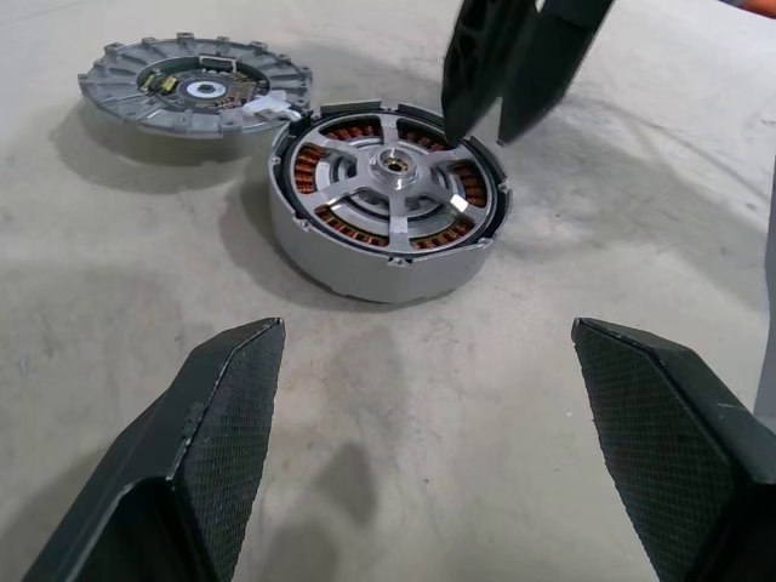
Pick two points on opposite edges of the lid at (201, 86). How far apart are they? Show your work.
Real size ~ 9.3 cm
Edge pixels: (81, 74), (308, 97)
Size in pixels = sqrt((308 - 81)**2 + (97 - 74)**2) = 228 px
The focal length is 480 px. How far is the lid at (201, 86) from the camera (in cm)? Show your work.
Distance = focal length * real size / size in pixels = 480 * 9.3 / 228 = 19.6 cm
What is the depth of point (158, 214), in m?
0.190
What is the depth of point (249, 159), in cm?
22.0
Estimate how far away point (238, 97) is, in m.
0.203
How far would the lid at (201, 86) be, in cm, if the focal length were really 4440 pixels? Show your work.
Distance = focal length * real size / size in pixels = 4440 * 9.3 / 228 = 181.1 cm
